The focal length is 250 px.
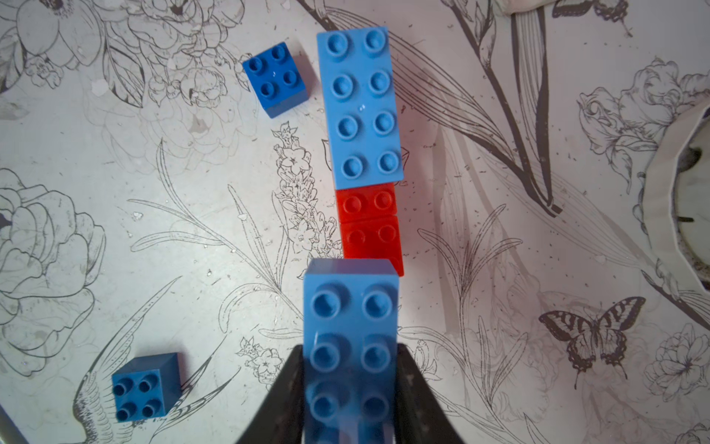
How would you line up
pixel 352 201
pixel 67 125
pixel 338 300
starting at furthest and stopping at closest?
pixel 67 125
pixel 352 201
pixel 338 300

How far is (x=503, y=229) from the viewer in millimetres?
198

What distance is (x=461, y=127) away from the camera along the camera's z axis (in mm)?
192

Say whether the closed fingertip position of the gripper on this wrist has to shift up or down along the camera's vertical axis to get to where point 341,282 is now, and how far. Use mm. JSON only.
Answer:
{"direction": "up", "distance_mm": 31}

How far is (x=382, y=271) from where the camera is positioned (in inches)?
3.29

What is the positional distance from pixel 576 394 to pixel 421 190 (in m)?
0.207

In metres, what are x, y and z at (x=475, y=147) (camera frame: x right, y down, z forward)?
(0.098, -0.051, 0.193)

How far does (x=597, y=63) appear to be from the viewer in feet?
0.643

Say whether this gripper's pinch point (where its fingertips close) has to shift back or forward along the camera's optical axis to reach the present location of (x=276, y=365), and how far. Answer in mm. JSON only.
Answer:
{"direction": "forward", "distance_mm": 97}

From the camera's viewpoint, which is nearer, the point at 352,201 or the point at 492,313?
the point at 352,201

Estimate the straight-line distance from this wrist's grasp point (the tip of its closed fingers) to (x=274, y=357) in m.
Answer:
0.123

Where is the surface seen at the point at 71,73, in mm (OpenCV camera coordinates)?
(-195, -94, 174)

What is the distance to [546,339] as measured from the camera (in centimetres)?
20.4

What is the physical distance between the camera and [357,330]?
80 mm

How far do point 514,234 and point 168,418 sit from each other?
30.0 centimetres

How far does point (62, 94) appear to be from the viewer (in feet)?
0.573

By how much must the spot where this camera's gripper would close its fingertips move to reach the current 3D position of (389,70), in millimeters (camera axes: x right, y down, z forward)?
(17, -110, 13)

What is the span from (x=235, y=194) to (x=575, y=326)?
0.948ft

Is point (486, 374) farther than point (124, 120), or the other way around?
point (486, 374)

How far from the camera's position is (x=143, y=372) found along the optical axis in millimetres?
168

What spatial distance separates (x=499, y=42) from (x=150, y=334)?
1.100 feet

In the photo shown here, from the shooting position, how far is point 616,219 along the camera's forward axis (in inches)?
7.98

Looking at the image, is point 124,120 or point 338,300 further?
point 124,120

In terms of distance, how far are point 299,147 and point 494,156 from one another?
0.151 m

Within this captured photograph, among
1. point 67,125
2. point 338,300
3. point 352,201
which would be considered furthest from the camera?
point 67,125

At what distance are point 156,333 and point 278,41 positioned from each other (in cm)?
22.1

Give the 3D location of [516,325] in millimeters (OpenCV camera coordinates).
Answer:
(136, 82, 202)
